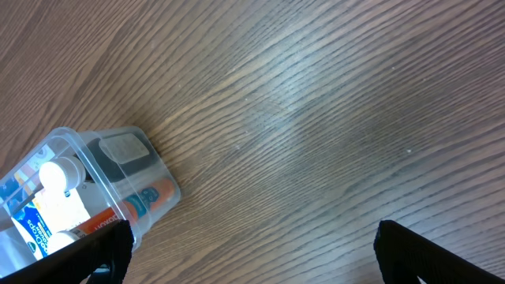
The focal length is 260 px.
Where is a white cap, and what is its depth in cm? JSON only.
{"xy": [61, 172], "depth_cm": 21.3}
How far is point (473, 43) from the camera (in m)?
0.20
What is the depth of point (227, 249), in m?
0.32
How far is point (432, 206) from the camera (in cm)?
23.9
